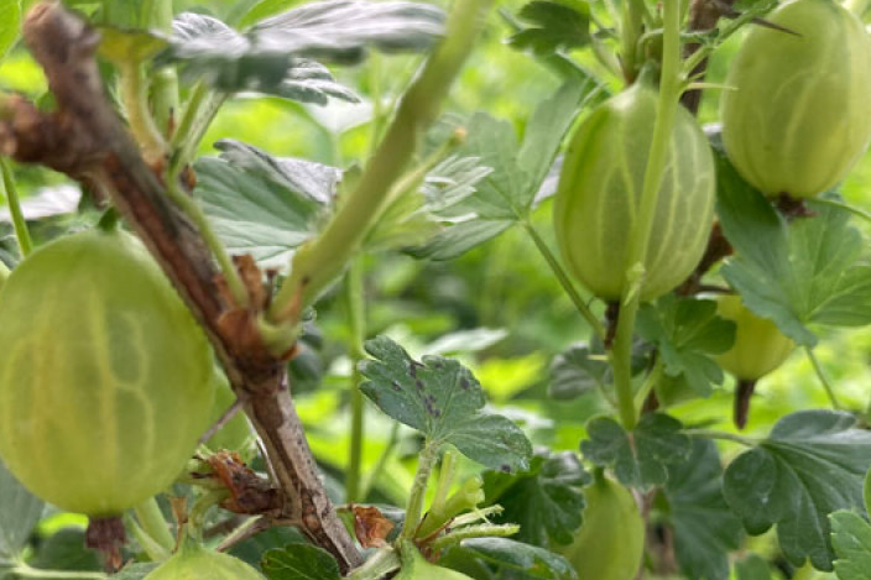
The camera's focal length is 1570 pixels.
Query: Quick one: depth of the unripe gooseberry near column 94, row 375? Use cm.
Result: 13.4
